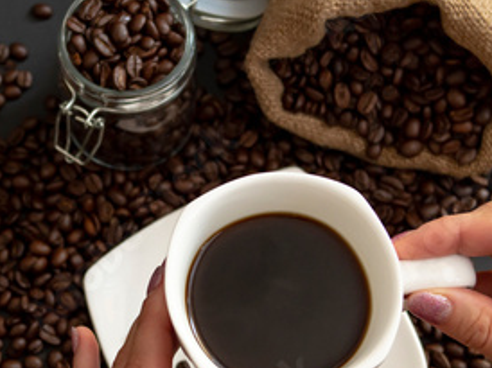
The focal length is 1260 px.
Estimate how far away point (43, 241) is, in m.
0.64
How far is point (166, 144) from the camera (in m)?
0.64
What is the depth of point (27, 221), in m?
0.64
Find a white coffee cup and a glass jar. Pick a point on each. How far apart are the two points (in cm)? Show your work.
White coffee cup: pixel (347, 227), depth ≈ 46.5 cm
Glass jar: pixel (173, 94), depth ≈ 60.2 cm
Gap across the image ≈ 8.9 cm
Depth gap = 60.2 - 46.5 = 13.7 cm
Total distance = sqrt(gap across the image^2 + depth gap^2) = sqrt(8.9^2 + 13.7^2) = 16.3 cm
